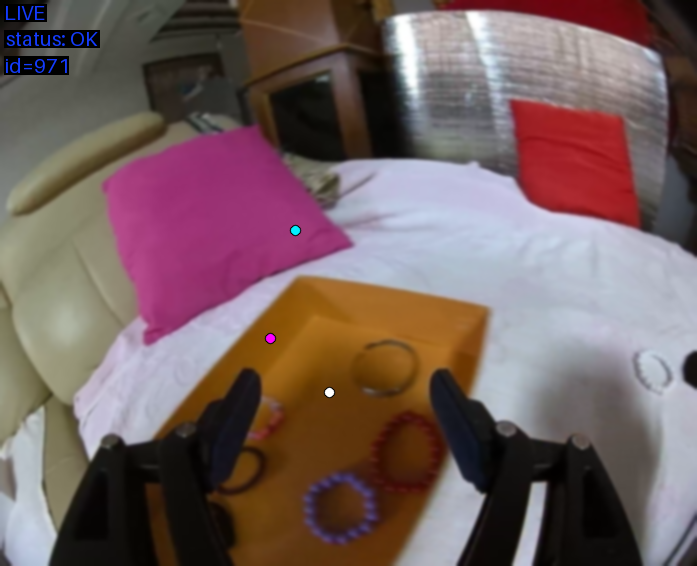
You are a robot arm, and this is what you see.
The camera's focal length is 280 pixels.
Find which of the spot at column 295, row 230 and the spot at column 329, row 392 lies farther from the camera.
the spot at column 295, row 230
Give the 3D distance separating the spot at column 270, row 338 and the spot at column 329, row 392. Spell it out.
eight centimetres
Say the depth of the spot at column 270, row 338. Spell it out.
twenty-seven centimetres
